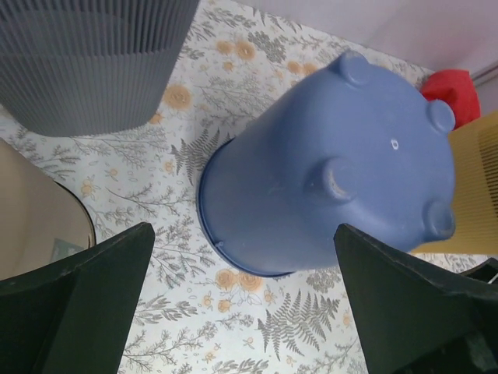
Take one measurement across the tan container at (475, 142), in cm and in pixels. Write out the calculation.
True span ≈ 20.7 cm
Opposite edges: (455, 130), (455, 252)
Span in the image = 252 − 130 = 122 px
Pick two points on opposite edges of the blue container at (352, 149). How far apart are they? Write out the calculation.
True span ≈ 32.2 cm
Opposite edges: (199, 185), (447, 137)
Span in the image = √((447 − 199)² + (185 − 137)²) = 253 px
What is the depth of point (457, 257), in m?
0.664
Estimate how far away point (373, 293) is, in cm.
10.7
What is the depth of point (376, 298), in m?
0.104
